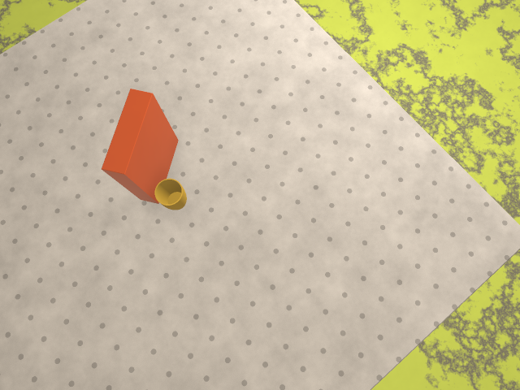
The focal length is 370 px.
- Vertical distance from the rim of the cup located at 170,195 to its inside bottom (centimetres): 6.2 centimeters
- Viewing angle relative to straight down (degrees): 15 deg
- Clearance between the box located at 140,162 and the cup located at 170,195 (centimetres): 0.8 centimeters
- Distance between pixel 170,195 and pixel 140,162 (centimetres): 13.8 centimeters
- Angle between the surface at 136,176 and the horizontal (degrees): 90 deg
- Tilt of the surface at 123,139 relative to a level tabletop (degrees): 0 deg
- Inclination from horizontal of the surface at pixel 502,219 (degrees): 0 deg
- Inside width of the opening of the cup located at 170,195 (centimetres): 4.5 centimeters
